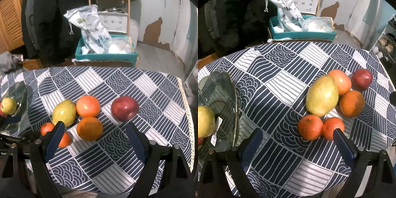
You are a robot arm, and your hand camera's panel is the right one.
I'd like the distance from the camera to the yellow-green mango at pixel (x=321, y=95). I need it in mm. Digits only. 154
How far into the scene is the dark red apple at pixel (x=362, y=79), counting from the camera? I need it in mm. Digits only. 203
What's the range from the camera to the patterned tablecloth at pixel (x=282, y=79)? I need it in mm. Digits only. 213
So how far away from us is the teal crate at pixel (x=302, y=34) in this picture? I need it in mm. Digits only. 368
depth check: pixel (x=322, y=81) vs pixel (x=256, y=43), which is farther pixel (x=256, y=43)
